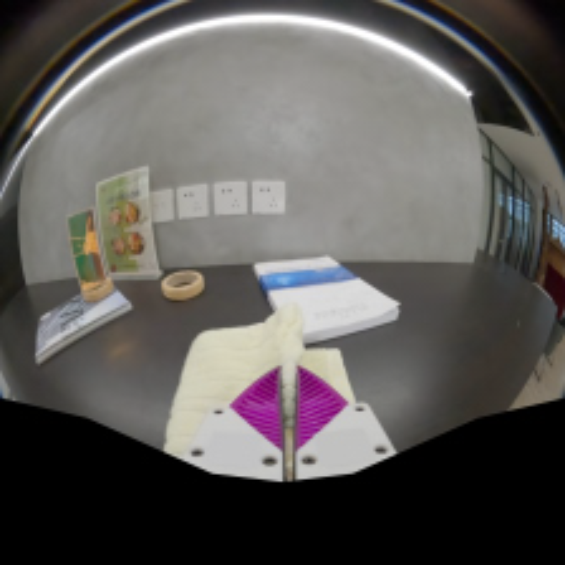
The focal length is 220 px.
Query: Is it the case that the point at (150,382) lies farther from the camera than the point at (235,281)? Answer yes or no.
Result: no
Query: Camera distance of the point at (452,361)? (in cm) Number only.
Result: 25.4
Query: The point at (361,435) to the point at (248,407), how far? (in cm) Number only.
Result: 5.7
